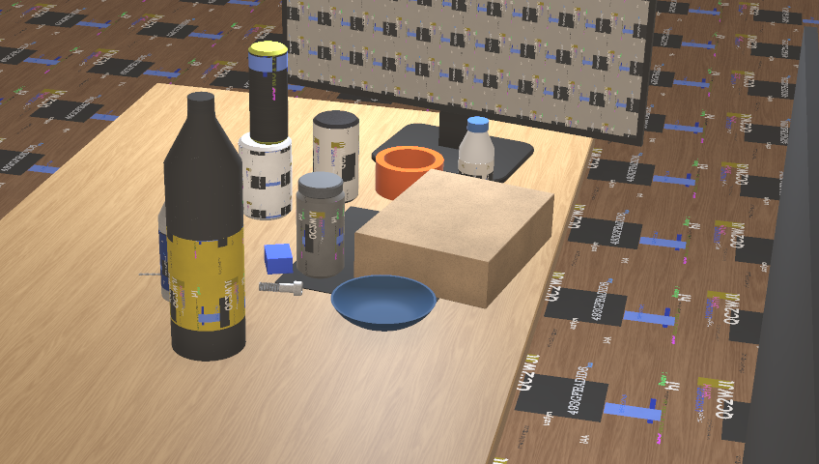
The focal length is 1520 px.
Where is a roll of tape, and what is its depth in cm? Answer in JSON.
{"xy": [403, 168], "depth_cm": 218.8}
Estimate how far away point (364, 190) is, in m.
2.232
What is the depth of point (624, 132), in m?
2.228
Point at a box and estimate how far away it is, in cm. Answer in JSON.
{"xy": [456, 236], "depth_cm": 194.1}
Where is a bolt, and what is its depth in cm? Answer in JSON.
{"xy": [283, 287], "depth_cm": 191.9}
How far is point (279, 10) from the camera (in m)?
5.343
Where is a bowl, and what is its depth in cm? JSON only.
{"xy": [383, 302], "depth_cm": 190.5}
